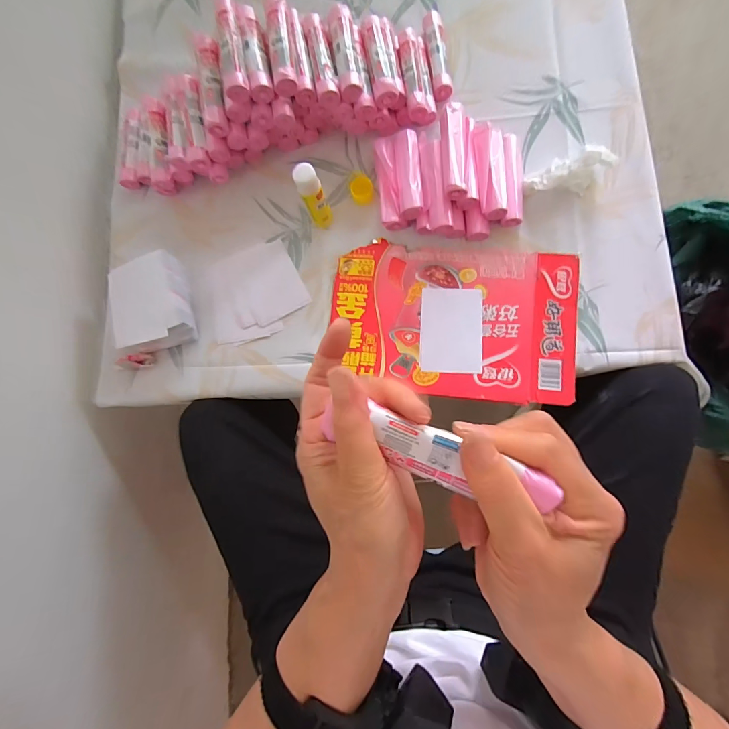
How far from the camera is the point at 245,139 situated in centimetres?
50.1

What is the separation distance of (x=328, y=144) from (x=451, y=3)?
0.28m

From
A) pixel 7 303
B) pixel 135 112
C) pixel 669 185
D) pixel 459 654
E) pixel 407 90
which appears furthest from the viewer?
pixel 669 185

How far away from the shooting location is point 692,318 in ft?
1.64

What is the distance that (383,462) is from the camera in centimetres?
19.5

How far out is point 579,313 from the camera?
0.49m

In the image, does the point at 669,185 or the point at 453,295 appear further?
the point at 669,185

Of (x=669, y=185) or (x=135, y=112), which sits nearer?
(x=135, y=112)

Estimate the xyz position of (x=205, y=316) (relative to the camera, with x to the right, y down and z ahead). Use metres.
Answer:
(-0.228, -0.069, 0.544)

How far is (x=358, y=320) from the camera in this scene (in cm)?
52.0

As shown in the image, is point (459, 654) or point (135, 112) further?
point (135, 112)

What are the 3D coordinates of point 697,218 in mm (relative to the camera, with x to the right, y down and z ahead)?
(470, -206, 535)

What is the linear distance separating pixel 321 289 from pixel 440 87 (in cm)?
32.7

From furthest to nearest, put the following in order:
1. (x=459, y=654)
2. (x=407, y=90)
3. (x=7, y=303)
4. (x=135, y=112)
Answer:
(x=135, y=112), (x=407, y=90), (x=7, y=303), (x=459, y=654)

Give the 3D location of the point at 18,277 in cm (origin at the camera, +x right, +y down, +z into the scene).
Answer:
(-38.5, -9.7, 42.2)

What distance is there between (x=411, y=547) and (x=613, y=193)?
1.771ft

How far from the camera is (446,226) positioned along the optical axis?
0.49m

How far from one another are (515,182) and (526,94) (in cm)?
14.2

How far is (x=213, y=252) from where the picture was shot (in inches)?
21.77

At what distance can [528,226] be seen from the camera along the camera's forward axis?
1.679 feet

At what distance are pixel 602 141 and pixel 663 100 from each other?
704 millimetres

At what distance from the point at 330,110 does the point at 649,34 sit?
102.0 cm

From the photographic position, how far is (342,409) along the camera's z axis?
18.4cm
